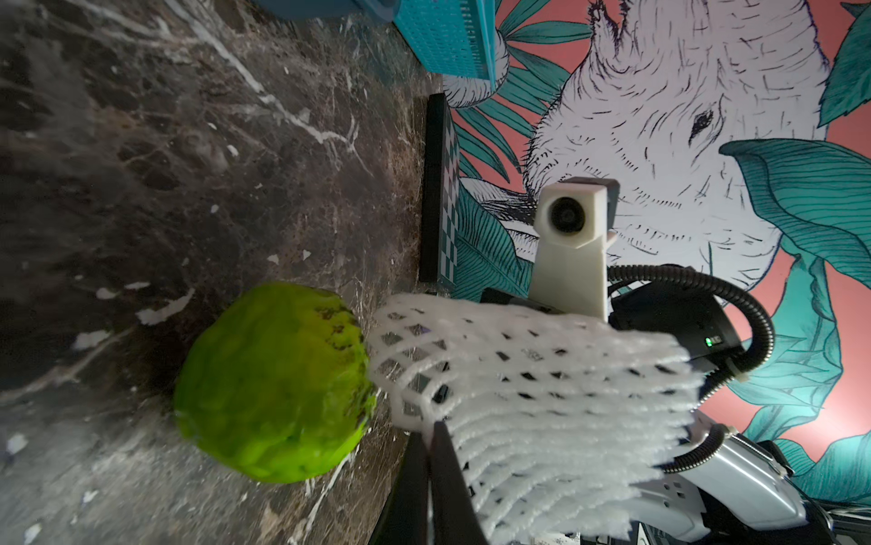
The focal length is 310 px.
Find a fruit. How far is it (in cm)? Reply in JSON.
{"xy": [273, 388], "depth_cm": 10.1}
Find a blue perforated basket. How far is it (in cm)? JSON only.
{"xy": [449, 29], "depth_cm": 32.4}
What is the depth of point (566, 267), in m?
0.195
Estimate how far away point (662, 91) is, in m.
0.570
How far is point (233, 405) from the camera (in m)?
0.100
